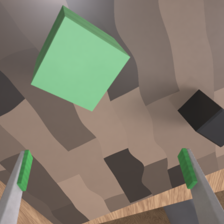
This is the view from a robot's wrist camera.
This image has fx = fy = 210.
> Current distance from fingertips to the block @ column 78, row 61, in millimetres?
Looks like 52 millimetres.
